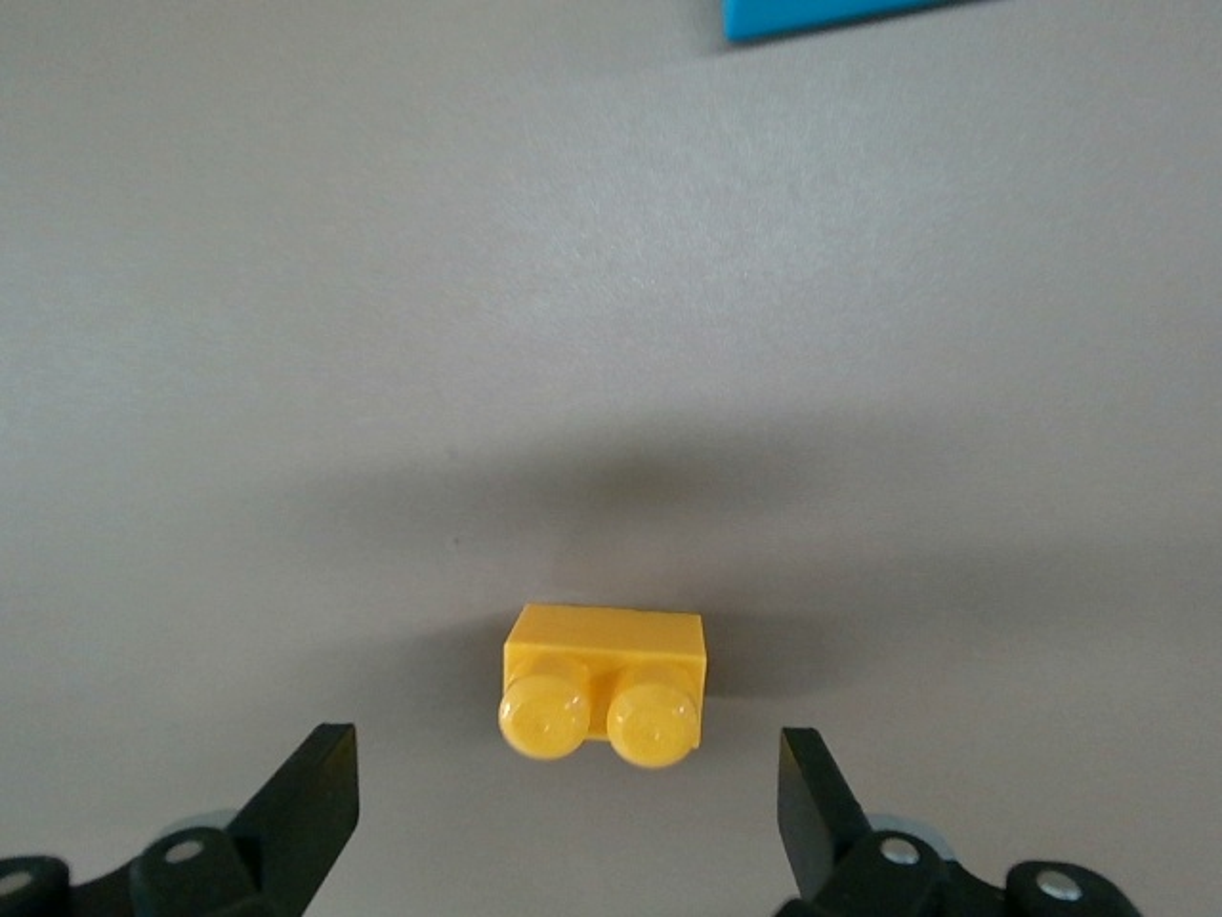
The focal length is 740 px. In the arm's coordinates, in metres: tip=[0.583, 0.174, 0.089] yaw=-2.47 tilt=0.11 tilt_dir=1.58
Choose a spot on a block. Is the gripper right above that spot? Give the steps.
Block: pixel (606, 679)
Going straight down, the gripper lands at: (606, 594)
Error right in the picture ≈ 0.003 m
Error up in the picture ≈ -0.017 m
Picture right, in the arm's axes = (cos(yaw), sin(yaw)) = (cos(-2.47), sin(-2.47)) = (-0.783, -0.622)
Picture up, in the arm's axes = (-sin(yaw), cos(yaw)) = (0.622, -0.783)
Move = error right · picture right + error up · picture up = 0.003 · (-0.783, -0.622) + (-0.017) · (0.622, -0.783) = (-0.013, 0.011) m
Target = tip + move = (0.583, 0.174) + (-0.013, 0.011) = (0.570, 0.185) m
Length of the move = √((-0.013)² + 0.011²) = 0.017 m
Lined up (within 0.02 m)? 0.017 < 0.02, so yes
